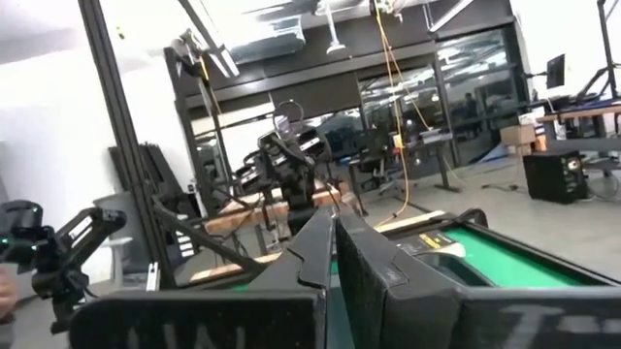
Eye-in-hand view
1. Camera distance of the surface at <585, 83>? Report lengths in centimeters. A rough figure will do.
313
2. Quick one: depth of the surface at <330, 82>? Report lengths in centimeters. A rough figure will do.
438
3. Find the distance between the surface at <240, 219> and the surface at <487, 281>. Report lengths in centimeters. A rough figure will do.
138
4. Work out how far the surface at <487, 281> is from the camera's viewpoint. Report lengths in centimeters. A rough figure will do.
45
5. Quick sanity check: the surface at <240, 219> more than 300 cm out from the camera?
No.
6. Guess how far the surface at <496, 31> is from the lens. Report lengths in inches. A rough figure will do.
179
